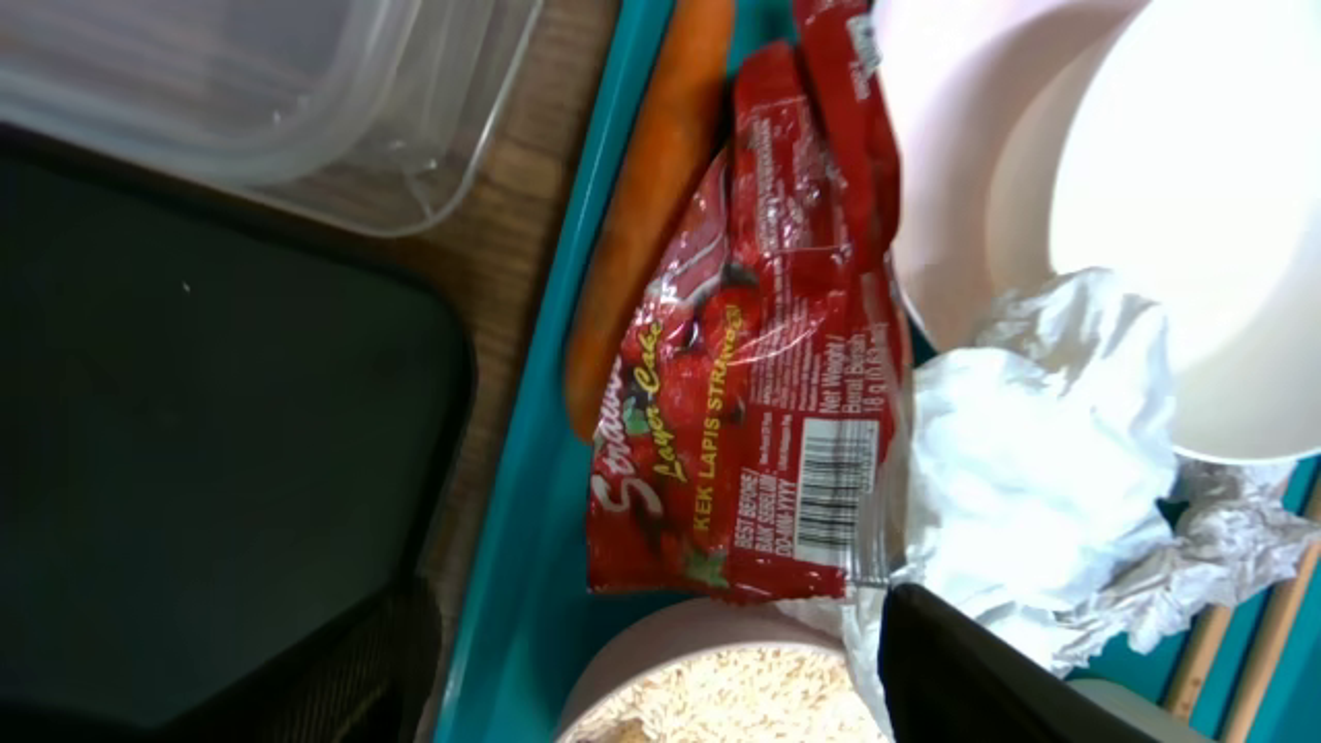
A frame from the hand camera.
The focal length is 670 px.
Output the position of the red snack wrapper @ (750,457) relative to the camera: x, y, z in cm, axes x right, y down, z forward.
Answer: (2.0, 1.9, 15.4)
